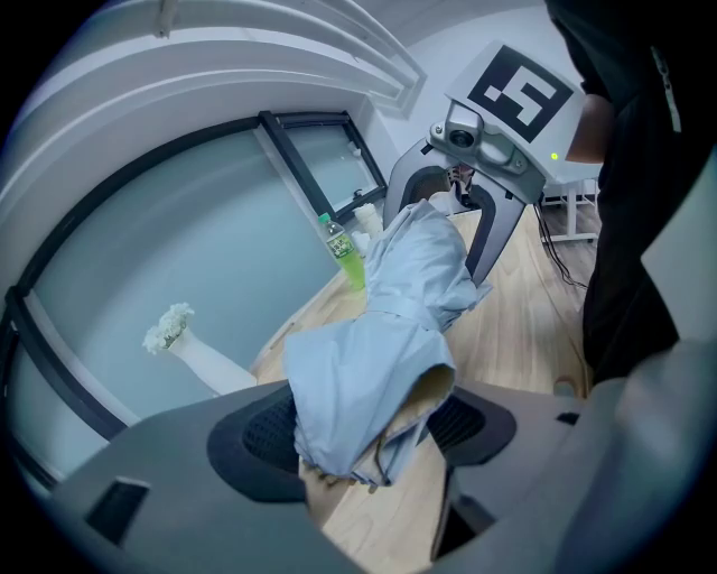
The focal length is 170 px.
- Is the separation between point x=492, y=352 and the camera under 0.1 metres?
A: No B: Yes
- A: No
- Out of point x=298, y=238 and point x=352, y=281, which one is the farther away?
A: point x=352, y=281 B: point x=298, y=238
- B: point x=298, y=238
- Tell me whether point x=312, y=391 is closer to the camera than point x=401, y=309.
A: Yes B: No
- A: Yes
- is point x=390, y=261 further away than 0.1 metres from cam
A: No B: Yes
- B: Yes
